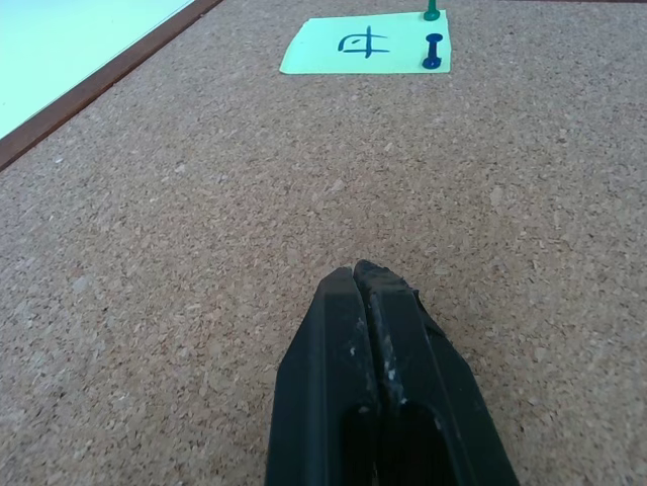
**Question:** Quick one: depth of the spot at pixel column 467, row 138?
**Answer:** Around 0.139 meters

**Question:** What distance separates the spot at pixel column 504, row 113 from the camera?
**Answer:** Around 0.145 meters

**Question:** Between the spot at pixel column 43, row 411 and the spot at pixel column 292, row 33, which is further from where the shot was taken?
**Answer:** The spot at pixel column 292, row 33

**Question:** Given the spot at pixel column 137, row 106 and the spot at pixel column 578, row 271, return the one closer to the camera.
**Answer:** The spot at pixel column 578, row 271

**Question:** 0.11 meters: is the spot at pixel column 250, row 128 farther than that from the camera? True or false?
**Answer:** True

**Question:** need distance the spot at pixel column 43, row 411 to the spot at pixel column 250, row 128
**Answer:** Around 0.115 meters

